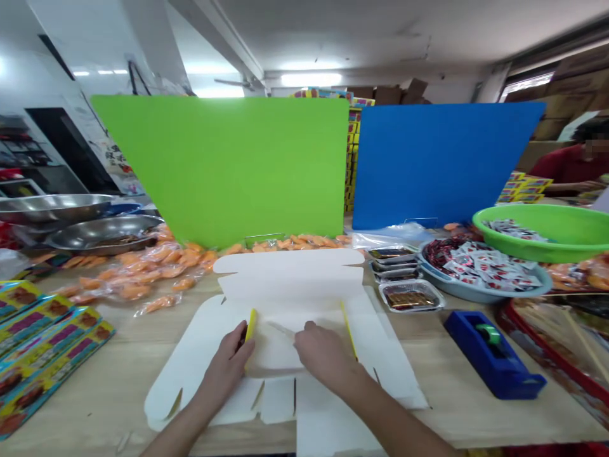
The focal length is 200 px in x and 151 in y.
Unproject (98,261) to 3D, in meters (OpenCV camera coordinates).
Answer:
(-0.766, 0.165, 0.792)

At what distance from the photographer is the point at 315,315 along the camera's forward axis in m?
0.432

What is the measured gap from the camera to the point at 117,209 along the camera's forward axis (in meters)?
1.117

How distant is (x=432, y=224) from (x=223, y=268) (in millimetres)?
919

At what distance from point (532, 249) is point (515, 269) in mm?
77

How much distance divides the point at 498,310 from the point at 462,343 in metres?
0.171

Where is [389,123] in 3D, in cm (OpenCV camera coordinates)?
(27.8, -45.0, 62.5)

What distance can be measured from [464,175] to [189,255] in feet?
3.587

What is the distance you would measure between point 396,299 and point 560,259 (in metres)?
0.451

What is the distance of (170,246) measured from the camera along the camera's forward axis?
0.714 metres

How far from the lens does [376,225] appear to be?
0.893 metres

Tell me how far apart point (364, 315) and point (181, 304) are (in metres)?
0.468

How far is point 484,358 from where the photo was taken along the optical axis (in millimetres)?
324

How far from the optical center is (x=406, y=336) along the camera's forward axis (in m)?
0.413

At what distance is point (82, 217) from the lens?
951 millimetres

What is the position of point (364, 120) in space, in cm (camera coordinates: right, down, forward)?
(19.5, -46.2, 62.7)

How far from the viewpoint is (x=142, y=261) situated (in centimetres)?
64.3

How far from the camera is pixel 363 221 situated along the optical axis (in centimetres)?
87.6
